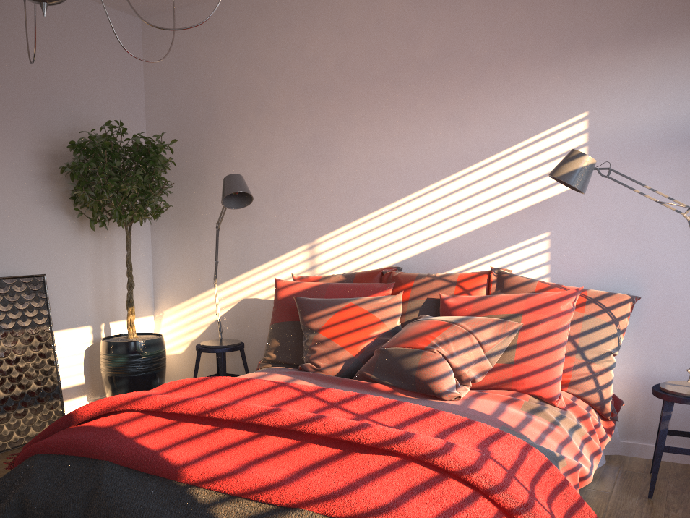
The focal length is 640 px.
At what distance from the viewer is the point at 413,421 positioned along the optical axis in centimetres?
220

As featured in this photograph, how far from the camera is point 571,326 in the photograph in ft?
10.3

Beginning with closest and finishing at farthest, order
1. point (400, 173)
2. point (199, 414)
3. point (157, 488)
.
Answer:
point (157, 488)
point (199, 414)
point (400, 173)

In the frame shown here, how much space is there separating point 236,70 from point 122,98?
3.09ft

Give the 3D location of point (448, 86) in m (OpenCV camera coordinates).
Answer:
(0.62, -1.02, 3.85)

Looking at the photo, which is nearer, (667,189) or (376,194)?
(667,189)

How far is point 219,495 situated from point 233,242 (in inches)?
115

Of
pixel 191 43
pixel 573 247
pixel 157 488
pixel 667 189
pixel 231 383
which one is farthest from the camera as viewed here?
pixel 191 43

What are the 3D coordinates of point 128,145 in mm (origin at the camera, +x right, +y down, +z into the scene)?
(-1514, -793, 4532)

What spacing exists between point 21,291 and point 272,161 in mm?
1806

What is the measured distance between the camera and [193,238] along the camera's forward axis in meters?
4.89

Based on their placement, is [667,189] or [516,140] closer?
[667,189]

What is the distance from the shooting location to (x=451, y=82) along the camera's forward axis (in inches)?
151

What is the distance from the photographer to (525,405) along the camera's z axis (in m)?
2.71

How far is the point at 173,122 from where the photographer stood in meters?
4.93

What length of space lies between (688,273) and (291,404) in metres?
2.20

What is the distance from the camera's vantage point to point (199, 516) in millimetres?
1918

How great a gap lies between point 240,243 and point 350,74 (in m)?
1.42

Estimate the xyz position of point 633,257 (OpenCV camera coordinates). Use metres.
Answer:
(1.53, -0.01, 3.39)

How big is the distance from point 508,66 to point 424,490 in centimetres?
268

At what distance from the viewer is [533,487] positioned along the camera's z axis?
1879 mm

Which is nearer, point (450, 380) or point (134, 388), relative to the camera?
point (450, 380)

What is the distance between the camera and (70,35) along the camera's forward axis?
14.7ft
